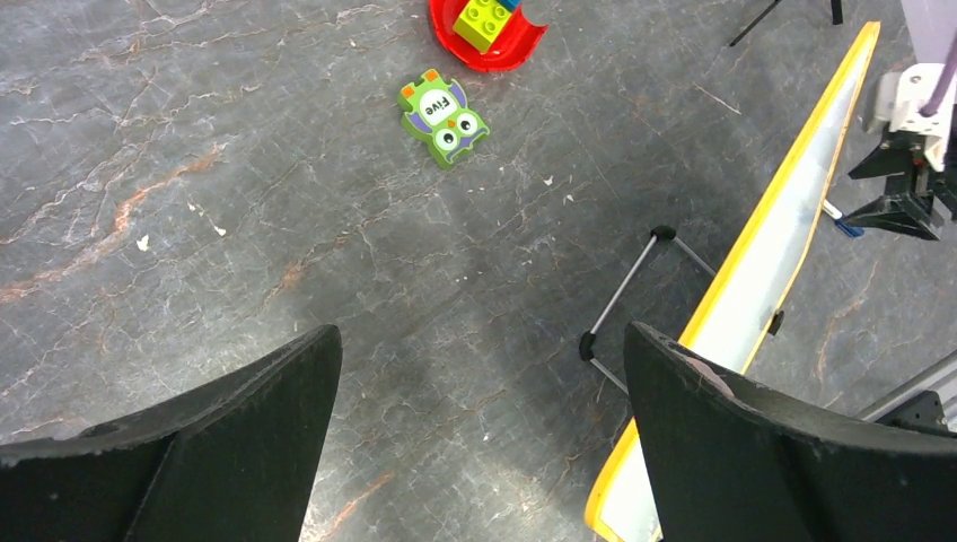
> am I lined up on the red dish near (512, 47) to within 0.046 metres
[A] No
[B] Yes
A
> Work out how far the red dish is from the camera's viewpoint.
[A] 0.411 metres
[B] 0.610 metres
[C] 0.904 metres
A
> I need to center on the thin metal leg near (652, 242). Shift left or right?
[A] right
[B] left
A
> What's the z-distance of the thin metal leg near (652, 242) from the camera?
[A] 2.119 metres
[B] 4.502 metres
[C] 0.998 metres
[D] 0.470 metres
D
